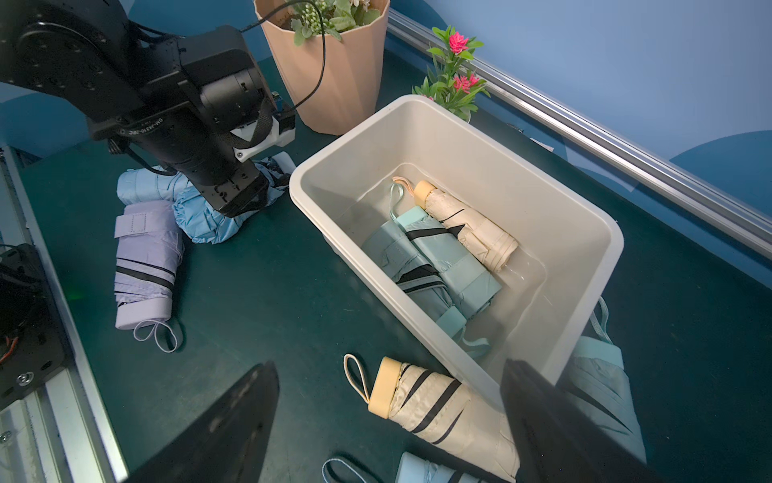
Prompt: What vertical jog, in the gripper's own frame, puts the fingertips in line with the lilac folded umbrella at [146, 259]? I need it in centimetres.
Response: Down by 10.3 cm

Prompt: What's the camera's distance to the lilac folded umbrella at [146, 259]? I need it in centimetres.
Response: About 35.8 cm

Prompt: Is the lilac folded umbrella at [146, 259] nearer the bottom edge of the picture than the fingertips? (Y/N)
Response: N

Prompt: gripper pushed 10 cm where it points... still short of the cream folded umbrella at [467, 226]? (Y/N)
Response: Y

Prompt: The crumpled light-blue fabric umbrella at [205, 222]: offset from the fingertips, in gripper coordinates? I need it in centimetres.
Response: Left by 25.0 cm / down by 6.7 cm / forward by 27.4 cm

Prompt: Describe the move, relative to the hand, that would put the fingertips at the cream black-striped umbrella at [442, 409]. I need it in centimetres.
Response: Right by 6.1 cm / down by 19.9 cm / forward by 11.7 cm

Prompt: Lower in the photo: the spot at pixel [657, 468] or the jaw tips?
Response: The spot at pixel [657, 468]

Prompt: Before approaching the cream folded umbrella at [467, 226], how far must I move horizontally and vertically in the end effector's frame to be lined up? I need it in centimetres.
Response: Right by 11.3 cm / down by 7.4 cm

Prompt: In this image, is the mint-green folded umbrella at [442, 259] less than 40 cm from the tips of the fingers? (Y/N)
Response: Y

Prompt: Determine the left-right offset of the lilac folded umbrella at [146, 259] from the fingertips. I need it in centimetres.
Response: Left by 32.0 cm

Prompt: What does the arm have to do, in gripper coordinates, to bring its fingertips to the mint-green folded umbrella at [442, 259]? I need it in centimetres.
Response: Right by 7.5 cm / down by 10.5 cm / forward by 24.8 cm

